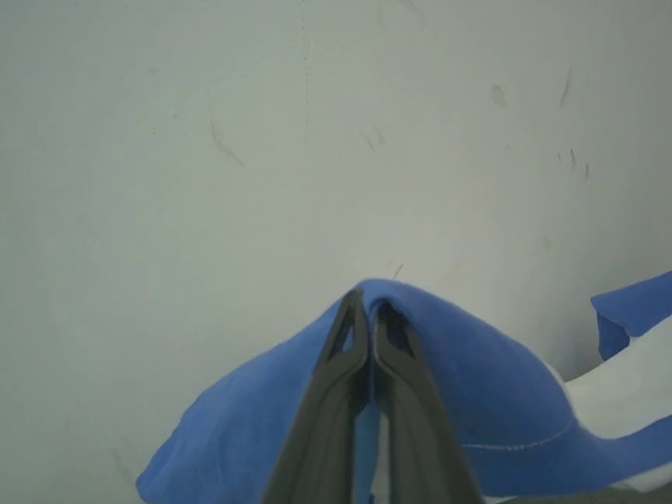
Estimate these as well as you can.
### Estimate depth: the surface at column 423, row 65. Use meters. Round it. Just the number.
0.25

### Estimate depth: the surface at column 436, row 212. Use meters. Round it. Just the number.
0.29

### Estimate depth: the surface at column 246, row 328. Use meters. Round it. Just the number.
0.29

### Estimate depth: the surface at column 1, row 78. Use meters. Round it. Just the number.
0.22

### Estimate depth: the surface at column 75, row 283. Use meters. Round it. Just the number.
0.26

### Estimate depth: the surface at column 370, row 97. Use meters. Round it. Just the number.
0.25

